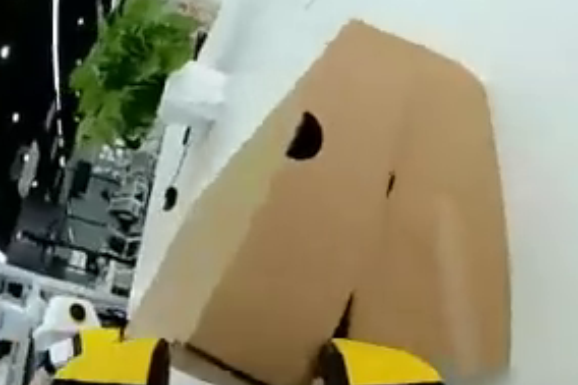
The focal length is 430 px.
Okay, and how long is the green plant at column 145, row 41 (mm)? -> 359 mm end to end.
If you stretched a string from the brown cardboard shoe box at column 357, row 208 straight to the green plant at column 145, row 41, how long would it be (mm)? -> Looks like 766 mm.
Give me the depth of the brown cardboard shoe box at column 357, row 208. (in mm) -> 137 mm from the camera.
